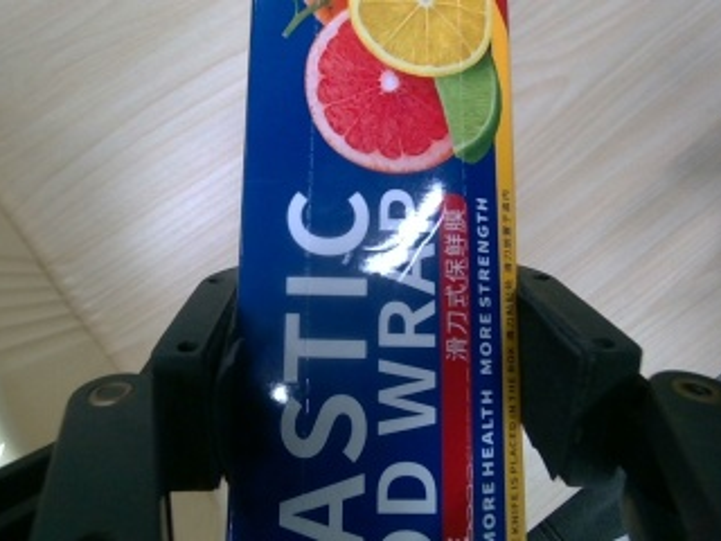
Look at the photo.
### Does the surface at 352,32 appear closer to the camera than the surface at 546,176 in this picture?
Yes.

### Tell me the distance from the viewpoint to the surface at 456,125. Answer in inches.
Looks like 3.8 inches.

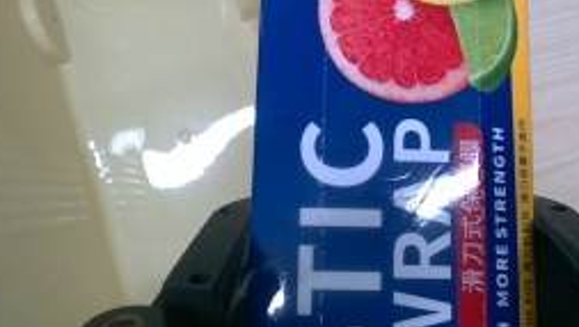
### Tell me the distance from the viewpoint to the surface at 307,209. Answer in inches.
Looks like 3.5 inches.

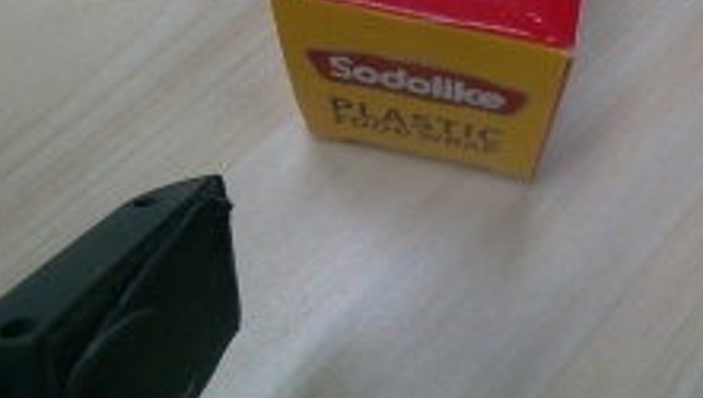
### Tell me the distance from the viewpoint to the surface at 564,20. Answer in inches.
Looks like 4.2 inches.

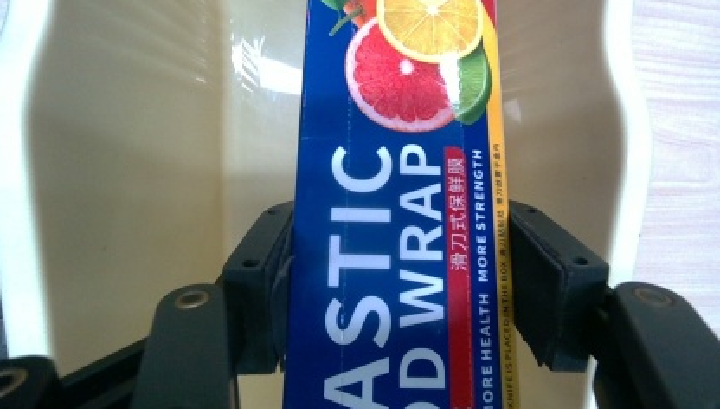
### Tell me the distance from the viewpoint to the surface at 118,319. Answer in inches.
Looks like 4.7 inches.

